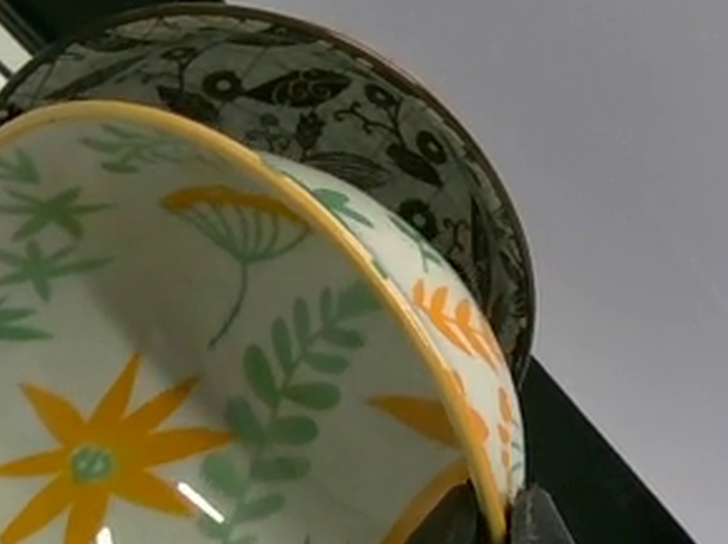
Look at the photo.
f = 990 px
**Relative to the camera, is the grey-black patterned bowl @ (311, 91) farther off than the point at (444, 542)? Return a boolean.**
true

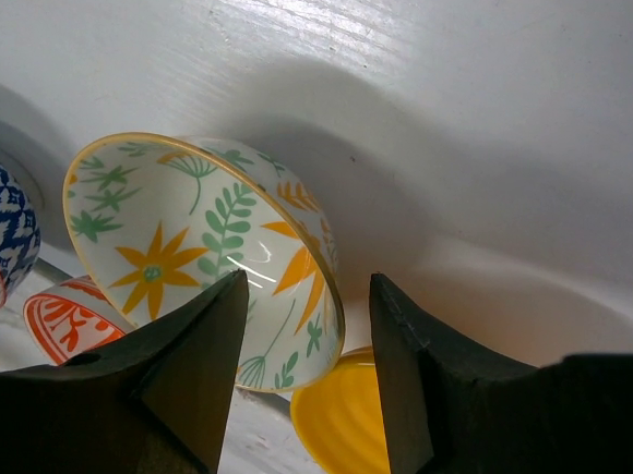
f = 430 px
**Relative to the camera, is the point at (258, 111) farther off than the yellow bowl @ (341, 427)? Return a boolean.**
false

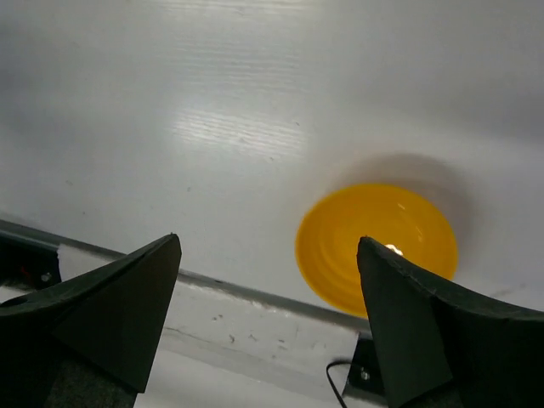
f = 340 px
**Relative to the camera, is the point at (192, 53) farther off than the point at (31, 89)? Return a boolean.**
false

